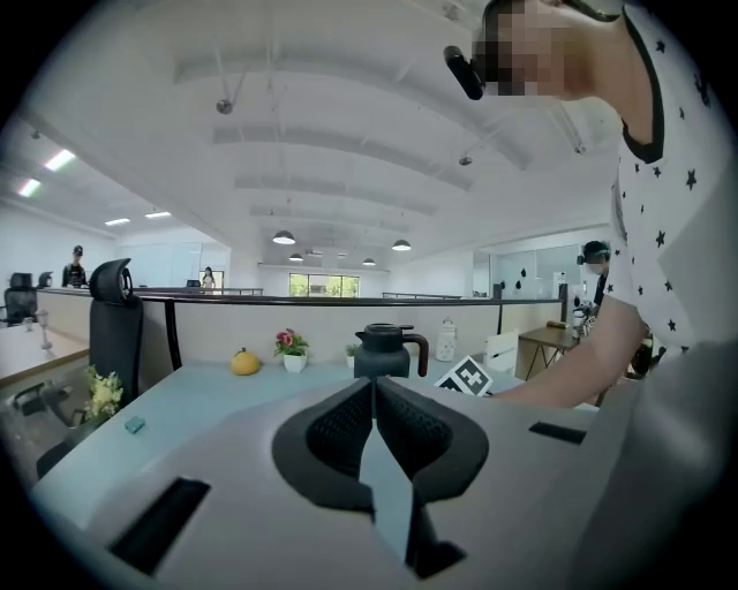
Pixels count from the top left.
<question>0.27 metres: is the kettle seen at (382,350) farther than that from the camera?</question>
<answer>yes</answer>
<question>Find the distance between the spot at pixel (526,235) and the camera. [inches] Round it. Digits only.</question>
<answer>102</answer>
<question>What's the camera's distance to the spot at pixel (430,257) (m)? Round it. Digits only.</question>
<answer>5.25</answer>
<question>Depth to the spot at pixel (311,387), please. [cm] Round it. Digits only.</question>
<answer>48</answer>
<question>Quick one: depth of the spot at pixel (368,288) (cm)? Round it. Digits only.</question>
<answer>606</answer>
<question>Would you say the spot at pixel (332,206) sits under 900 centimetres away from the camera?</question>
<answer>yes</answer>
